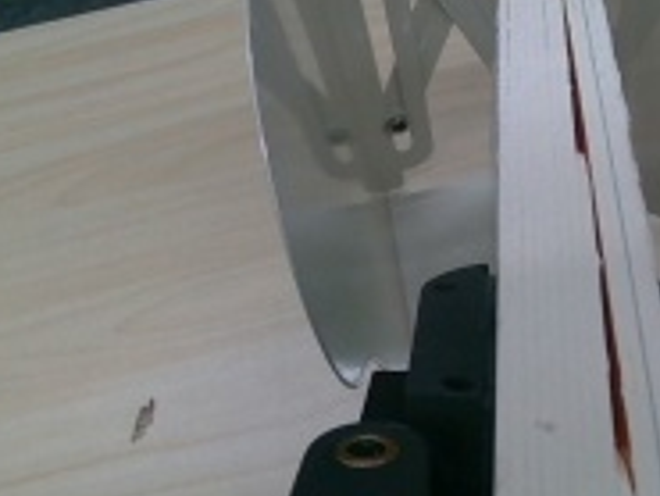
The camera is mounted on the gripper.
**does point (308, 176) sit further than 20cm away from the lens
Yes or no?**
no

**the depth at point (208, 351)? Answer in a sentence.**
Point (208, 351) is at a depth of 29.3cm.

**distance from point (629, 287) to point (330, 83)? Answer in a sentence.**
The 3D distance between point (629, 287) and point (330, 83) comes to 18.1cm.

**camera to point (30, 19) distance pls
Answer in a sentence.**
Measured from the camera, point (30, 19) is 147.9cm away.

